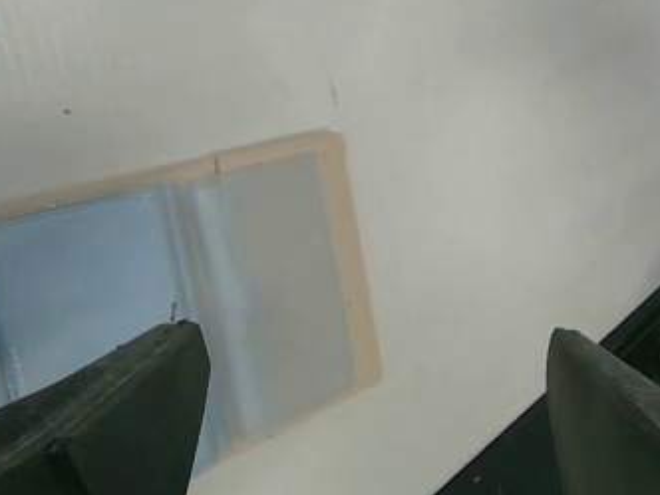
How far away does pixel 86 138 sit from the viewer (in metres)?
0.239

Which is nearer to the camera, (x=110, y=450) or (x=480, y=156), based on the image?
(x=110, y=450)

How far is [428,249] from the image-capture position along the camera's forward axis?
35.0 centimetres

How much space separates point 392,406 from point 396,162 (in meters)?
0.107

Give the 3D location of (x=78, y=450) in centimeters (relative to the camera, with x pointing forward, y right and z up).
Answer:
(9.4, -2.9, -2.4)

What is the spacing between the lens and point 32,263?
22.7 cm

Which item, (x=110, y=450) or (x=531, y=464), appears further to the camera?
(x=531, y=464)

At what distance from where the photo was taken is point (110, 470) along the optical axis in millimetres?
104

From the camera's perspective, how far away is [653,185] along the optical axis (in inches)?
20.06

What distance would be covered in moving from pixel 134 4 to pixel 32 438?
0.611ft

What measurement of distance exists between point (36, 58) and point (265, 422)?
0.474 ft

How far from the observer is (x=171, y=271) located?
25.7 centimetres

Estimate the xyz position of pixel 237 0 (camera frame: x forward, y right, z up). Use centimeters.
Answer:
(27.3, -3.2, 8.5)

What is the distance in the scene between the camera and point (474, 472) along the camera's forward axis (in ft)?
1.264

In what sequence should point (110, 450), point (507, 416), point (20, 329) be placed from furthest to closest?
point (507, 416), point (20, 329), point (110, 450)

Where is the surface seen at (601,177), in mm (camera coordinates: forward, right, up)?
(460, 165, 42)

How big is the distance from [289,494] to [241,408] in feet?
0.154

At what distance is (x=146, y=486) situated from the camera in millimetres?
118

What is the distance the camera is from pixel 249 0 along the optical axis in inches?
10.88

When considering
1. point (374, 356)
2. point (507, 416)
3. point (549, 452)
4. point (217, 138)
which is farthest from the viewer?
point (549, 452)

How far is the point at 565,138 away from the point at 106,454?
0.373 meters

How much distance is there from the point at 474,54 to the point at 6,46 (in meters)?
0.217

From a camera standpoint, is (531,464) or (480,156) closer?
(480,156)
